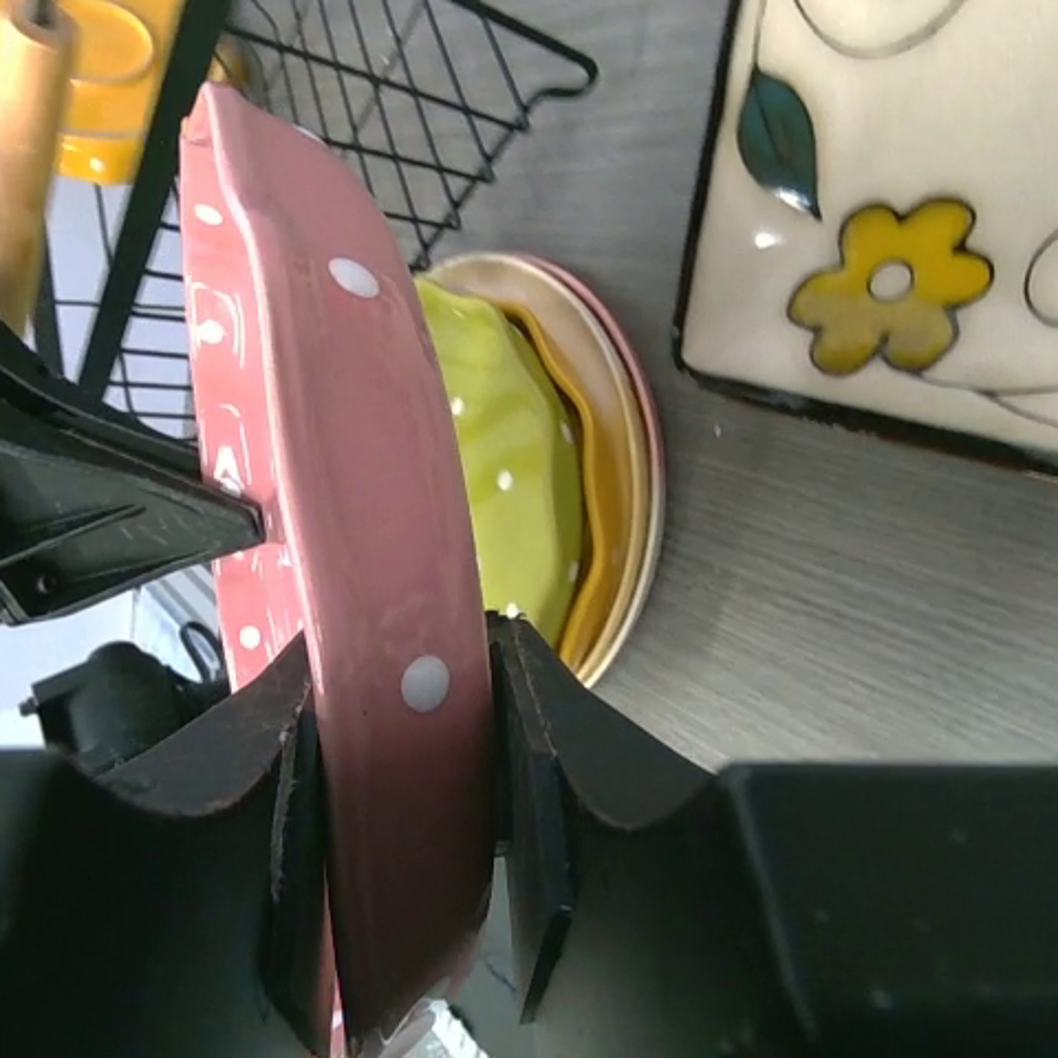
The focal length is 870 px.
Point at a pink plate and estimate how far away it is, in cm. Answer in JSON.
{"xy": [318, 384], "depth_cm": 10.6}
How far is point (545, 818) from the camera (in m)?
0.08
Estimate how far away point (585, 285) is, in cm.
35.2
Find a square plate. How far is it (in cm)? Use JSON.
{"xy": [920, 243], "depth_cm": 21.3}
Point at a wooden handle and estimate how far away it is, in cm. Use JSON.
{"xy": [34, 49], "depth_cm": 21.7}
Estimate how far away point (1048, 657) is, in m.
0.23
